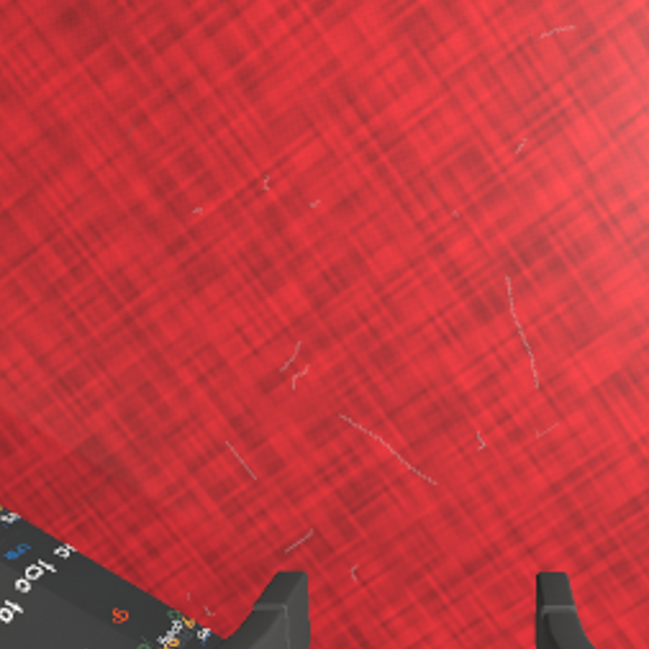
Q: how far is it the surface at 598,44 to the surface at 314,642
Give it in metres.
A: 0.188 m
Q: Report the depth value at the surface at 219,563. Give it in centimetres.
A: 18.0 cm
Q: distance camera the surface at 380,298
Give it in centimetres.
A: 15.9 cm
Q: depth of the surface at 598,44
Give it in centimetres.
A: 13.6 cm
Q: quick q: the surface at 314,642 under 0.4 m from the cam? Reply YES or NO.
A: YES
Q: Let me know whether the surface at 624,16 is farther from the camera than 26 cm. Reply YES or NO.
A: NO
